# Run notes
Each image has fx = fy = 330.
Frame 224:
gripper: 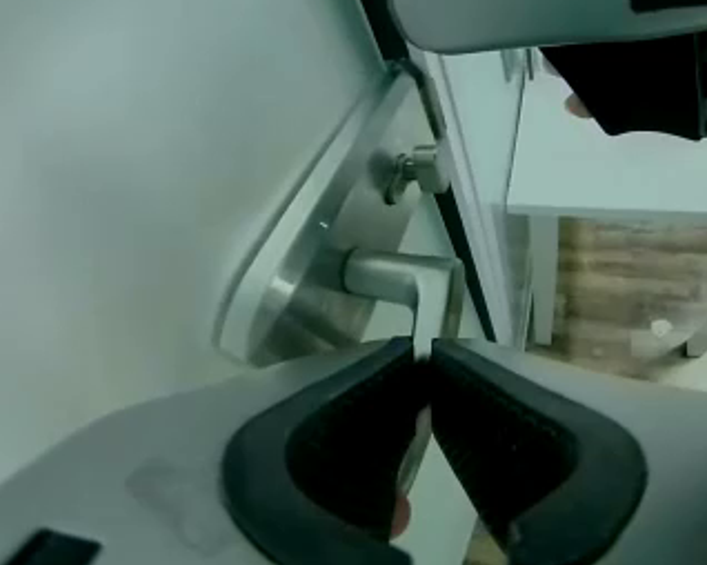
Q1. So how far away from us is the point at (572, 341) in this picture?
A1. Along the camera's viewing axis, the point at (572, 341) is 92.6 centimeters out.

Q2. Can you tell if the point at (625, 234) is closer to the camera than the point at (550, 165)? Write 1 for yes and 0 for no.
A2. 0

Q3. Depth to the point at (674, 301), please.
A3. The camera sees the point at (674, 301) at a depth of 81.4 centimeters.

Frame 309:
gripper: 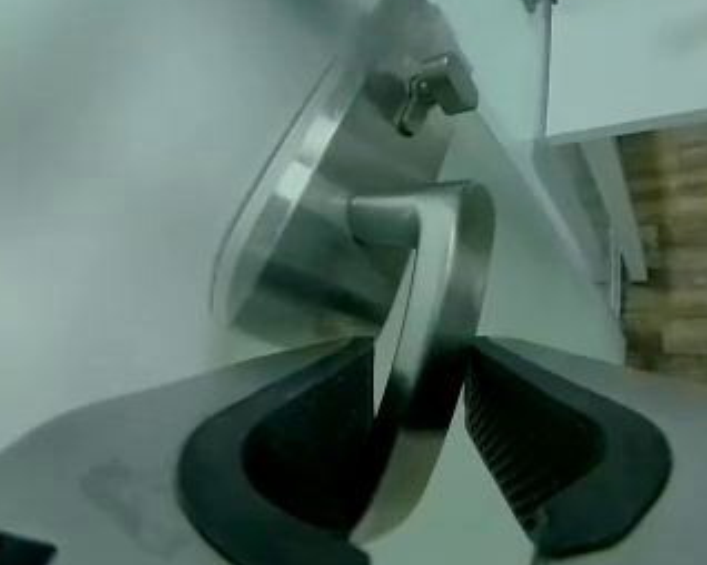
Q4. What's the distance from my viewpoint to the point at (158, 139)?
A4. The distance between the lens and the point at (158, 139) is 12.5 centimeters.

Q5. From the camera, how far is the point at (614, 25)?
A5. The point at (614, 25) appears at a camera distance of 30.0 centimeters.

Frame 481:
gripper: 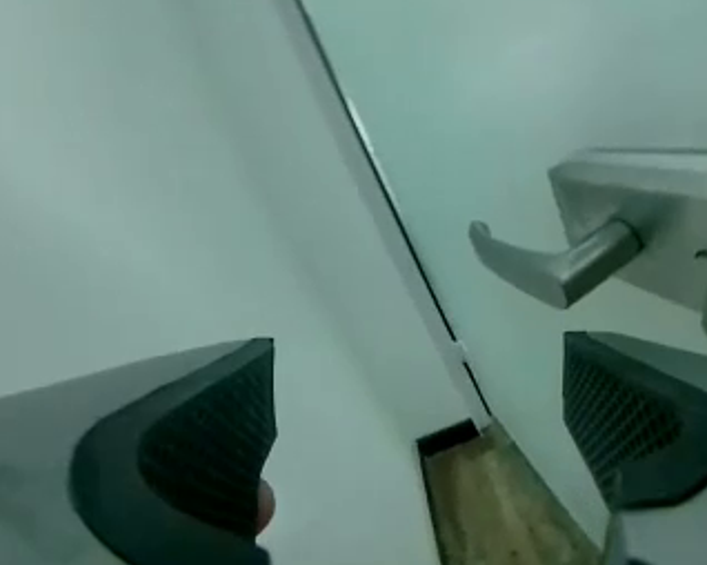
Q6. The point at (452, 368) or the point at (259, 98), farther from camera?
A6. Between the point at (452, 368) and the point at (259, 98), the more distant from the lens is the point at (452, 368).

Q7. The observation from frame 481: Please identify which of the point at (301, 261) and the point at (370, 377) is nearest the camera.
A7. Of the point at (301, 261) and the point at (370, 377), the one in front from the camera's view is the point at (301, 261).

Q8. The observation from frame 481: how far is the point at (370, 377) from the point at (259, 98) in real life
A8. The real-world distance between the point at (259, 98) and the point at (370, 377) is approximately 82.6 centimeters.

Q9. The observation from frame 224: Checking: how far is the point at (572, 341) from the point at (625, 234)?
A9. Measured in 3D, the distance from the point at (572, 341) to the point at (625, 234) is 45.8 centimeters.

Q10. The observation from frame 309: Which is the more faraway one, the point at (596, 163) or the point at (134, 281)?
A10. In terms of distance to the camera, between the point at (596, 163) and the point at (134, 281) the larger belongs to the point at (596, 163).

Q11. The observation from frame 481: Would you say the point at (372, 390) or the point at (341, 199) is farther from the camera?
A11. In terms of distance to the camera, between the point at (372, 390) and the point at (341, 199) the larger belongs to the point at (372, 390).

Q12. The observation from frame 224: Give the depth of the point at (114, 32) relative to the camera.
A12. The camera is separated from the point at (114, 32) by 6.9 centimeters.

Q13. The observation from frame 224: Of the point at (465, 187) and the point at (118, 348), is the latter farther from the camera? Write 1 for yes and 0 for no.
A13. 0

